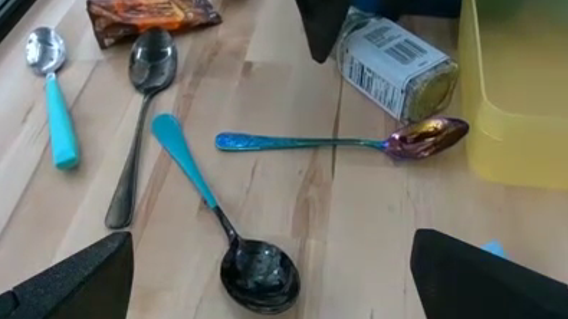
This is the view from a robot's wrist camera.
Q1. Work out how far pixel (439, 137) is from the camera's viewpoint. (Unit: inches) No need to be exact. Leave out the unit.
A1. 13

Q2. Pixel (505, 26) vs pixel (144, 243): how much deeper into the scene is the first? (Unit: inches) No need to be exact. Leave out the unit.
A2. 5

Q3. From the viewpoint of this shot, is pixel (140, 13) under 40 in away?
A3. yes

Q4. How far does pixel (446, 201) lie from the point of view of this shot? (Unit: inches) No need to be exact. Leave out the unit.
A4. 12

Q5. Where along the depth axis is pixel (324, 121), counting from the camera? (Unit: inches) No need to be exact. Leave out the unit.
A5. 14

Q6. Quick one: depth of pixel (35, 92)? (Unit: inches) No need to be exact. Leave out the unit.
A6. 16

